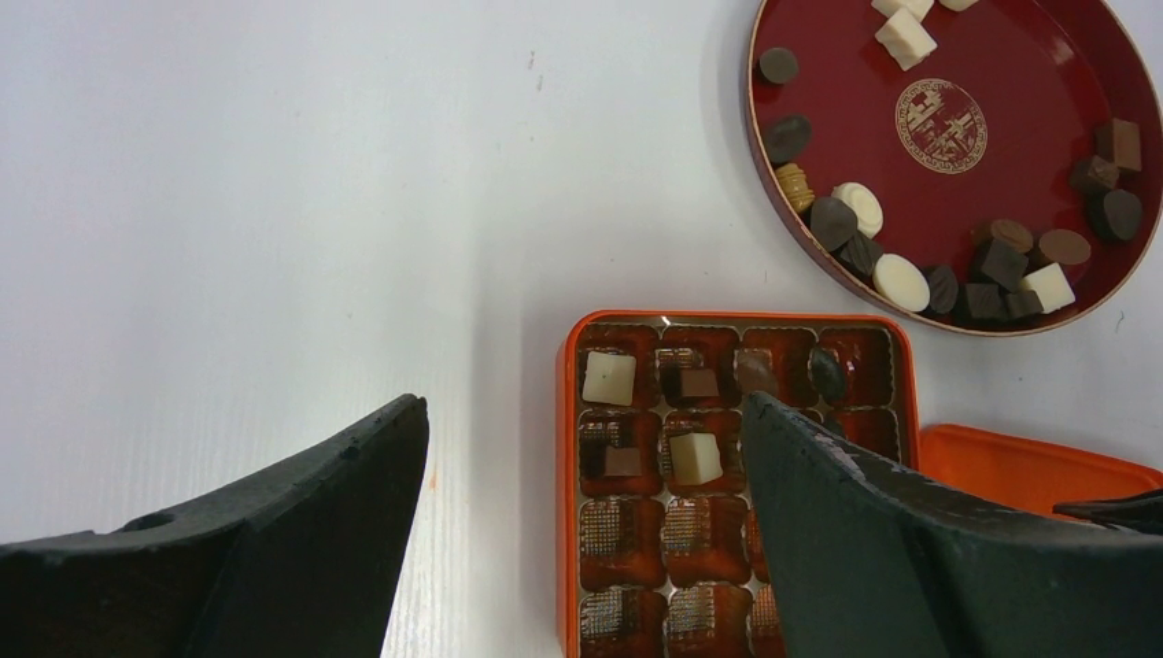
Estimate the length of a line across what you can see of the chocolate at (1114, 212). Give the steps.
Actual size ≈ 3.4 cm
Edges: (1114, 191), (1114, 240)
Size in the image = 240 - 191 = 49 px
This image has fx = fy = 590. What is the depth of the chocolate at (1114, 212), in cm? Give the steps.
Depth = focal length × actual size / size in the image = 590 × 3.4 / 49 = 40.9 cm
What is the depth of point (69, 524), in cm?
28.7
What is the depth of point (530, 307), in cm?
34.0
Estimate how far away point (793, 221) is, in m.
0.356
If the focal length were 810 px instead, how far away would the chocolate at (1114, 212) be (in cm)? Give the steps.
Depth = focal length × actual size / size in the image = 810 × 3.4 / 49 = 56.2 cm
